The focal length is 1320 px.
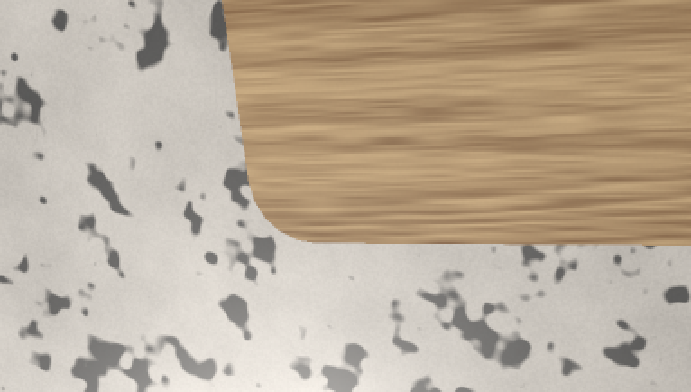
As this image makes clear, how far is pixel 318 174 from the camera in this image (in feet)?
1.082

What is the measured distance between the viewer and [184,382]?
14.36 inches

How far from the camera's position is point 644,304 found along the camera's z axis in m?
0.308

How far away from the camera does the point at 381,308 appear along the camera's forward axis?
33.5 centimetres

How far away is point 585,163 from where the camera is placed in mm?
303

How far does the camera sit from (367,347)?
0.340m

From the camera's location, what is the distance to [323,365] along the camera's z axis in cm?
34.7
